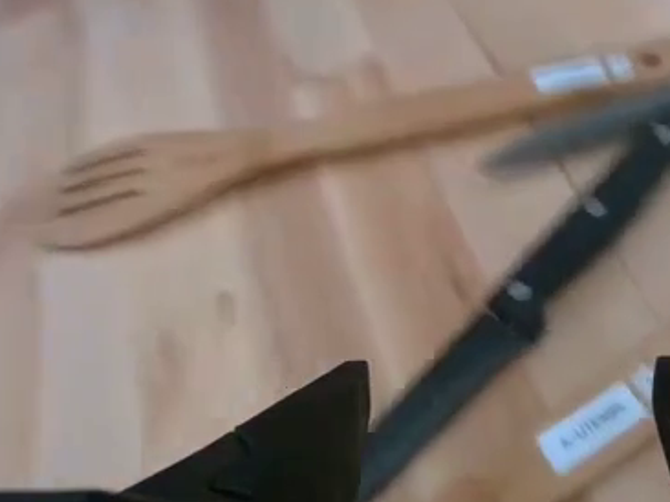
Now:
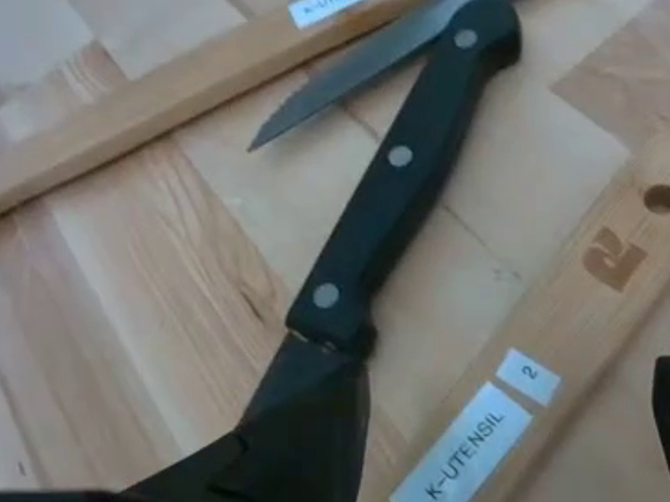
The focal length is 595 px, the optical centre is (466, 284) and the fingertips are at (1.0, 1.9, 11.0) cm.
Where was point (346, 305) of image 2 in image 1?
[533, 302]
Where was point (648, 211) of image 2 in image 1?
out of view
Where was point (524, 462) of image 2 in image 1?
[635, 442]
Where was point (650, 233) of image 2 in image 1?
out of view
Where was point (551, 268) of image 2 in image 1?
out of view
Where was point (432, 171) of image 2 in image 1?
[610, 223]
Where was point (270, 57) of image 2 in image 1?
[511, 109]
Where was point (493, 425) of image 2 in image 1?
[617, 411]
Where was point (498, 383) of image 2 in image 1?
[627, 384]
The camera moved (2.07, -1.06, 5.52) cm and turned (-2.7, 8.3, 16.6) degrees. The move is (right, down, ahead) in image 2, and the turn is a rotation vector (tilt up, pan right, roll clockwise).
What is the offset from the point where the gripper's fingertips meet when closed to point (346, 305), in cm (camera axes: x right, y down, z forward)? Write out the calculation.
Match in image 1: (533, 302)
Lens distortion: small
Without the rotation = (533, 302) rotated by (2.7, -8.3, -16.6) degrees = (446, 267)
Shift in x = 446 - 346 = 100 px
Pixels from centre = 446 - 466 = -20 px
Depth = (focal length * move right - pixels from centre * move ahead) / shift = (595 * 2.07 - (-20) * 5.52) / 100 = (1231.65 - (-110.4)) / 100 = 1342.05 / 100 = 13.4 cm
Right of the camera = (x - centre x) * depth / focal length = (346 - 466) * 13.4 / 595 = -2.7 cm
Down from the camera = (y - centre y) * depth / focal length = (305 - 284) * 13.4 / 595 = 0.5 cm
From the fingertips = (right, down, depth) - fingertips = (-2.7, 0.5, 13.4) - (1.0, 1.9, 11.0) = (-3.7, -1.4, 2.4) cm
Would closing now pinch that exact spot? no
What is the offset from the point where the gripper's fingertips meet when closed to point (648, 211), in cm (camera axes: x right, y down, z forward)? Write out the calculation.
Match in image 1: out of view, so can't triangulate
Depth by eye: about 13.8 cm
Right of the camera = (x - centre x) * depth / focal length = (648 - 466) * 13.8 / 595 = 4.2 cm
Down from the camera = (y - centre y) * depth / focal length = (211 - 284) * 13.8 / 595 = -1.7 cm
From the fingertips = (right, down, depth) - fingertips = (4.2, -1.7, 13.8) - (1.0, 1.9, 11.0) = (3.2, -3.6, 2.8) cm
Would closing now pinch that exact spot? no
